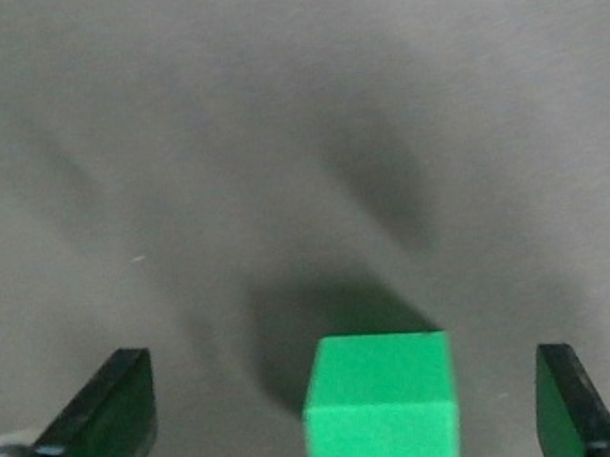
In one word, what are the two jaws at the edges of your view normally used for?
Gripping

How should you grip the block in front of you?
Centre it between the two fingers and close them gently on opposite flat sides.

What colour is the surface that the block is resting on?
Plain grey

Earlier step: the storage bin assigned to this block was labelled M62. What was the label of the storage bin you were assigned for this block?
M62

